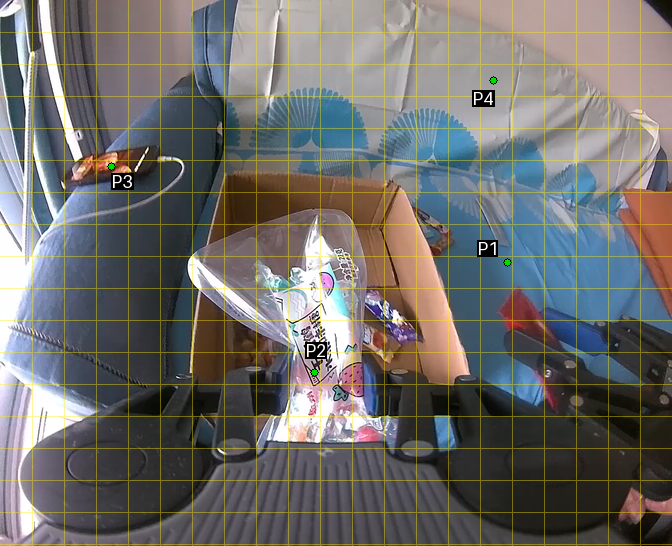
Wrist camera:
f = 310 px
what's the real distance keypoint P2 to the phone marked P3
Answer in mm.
434 mm.
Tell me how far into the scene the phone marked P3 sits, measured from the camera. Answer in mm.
359 mm.
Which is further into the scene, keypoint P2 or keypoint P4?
Keypoint P4.
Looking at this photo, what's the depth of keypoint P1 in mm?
604 mm.
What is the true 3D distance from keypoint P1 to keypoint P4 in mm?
478 mm.
